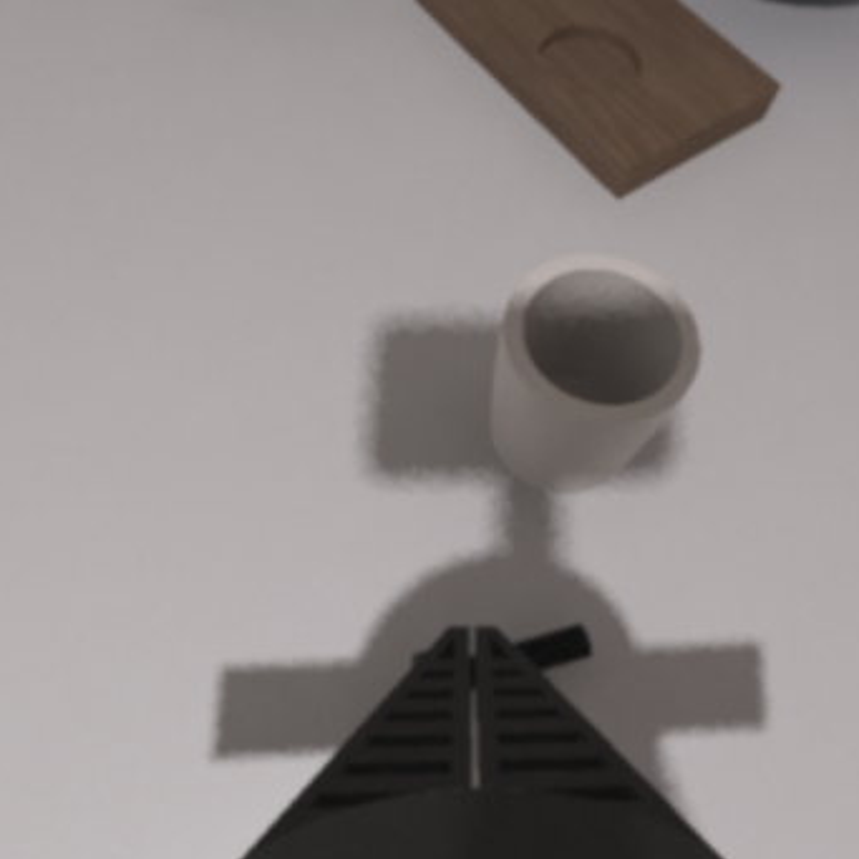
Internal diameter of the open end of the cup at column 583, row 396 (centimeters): 4.0
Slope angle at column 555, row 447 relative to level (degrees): 88
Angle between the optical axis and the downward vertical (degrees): 27
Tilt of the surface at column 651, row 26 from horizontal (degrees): 0
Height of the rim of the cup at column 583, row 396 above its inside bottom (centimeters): 4.9
